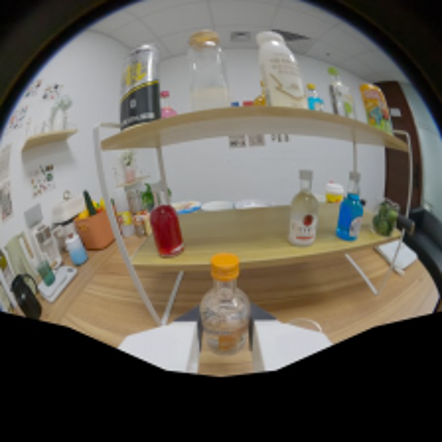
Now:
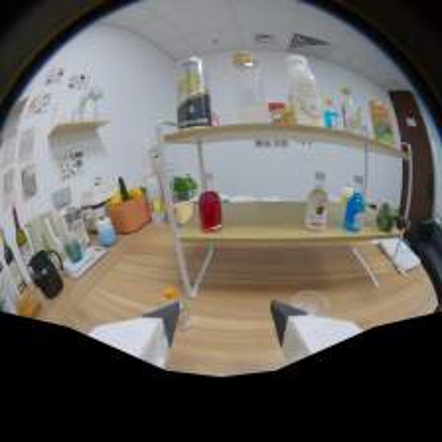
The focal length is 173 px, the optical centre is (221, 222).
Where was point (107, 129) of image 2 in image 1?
[76, 138]
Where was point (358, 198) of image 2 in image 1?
[353, 199]
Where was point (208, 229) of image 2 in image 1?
[166, 253]
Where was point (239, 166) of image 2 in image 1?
[214, 169]
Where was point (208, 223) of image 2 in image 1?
[165, 246]
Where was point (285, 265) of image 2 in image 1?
[267, 279]
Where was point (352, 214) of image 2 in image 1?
[347, 219]
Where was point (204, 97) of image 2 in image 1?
[151, 88]
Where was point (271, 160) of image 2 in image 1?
[247, 161]
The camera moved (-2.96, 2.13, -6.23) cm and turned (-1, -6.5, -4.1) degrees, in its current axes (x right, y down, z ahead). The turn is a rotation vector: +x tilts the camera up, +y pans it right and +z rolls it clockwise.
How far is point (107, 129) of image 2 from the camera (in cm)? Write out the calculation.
In image 1: (76, 138)
Lens distortion: too large to triangulate
Depth: about 83.4 cm
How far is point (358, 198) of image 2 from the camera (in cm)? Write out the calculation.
In image 1: (353, 199)
Lens distortion: too large to triangulate
Depth: about 22.5 cm
